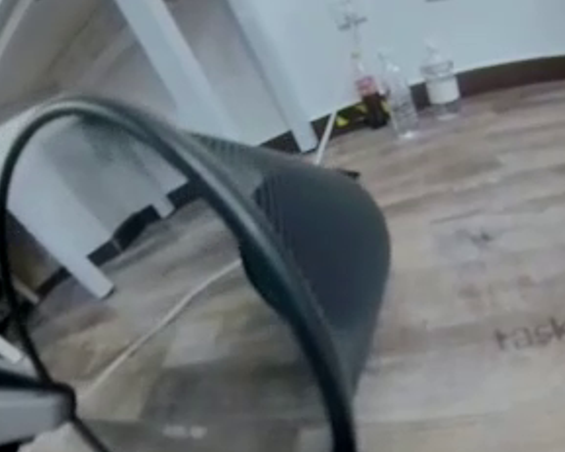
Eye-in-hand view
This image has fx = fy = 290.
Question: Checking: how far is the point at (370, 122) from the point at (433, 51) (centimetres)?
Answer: Best guess: 30.2 centimetres.

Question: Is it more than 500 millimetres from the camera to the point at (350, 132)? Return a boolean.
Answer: True

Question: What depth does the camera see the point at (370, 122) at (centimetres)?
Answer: Roughly 97.0 centimetres from the viewpoint.

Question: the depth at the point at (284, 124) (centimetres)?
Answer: I'd say 112.8 centimetres.

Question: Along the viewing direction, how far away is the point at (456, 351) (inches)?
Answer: Estimated at 9.2 inches.

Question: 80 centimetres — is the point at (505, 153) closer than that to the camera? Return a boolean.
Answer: True

